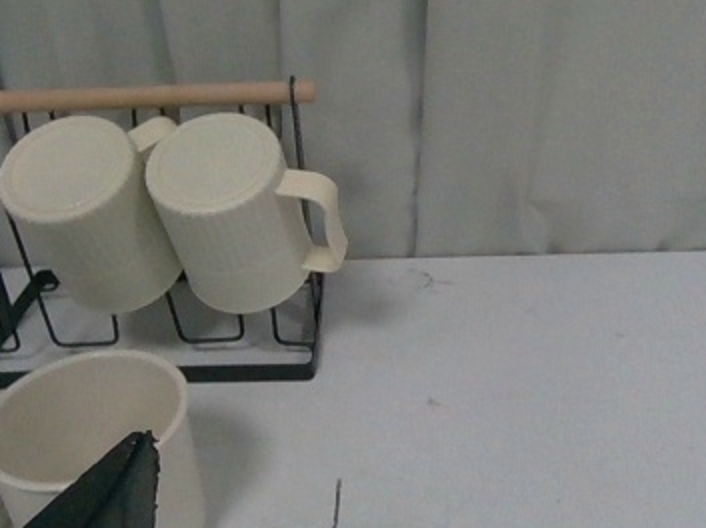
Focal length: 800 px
Question: Is the gripper going to be short of the white mug at <71, 179> even after moving 20 cm in the direction it points? Return a boolean.
Answer: True

Question: how far to the cup at <227, 193> from the fingertips
(in cm)
Answer: Roughly 33.8 cm

Question: Looking at the image, is the white mug at <71, 179> situated on the gripper's left or right?
Answer: Left

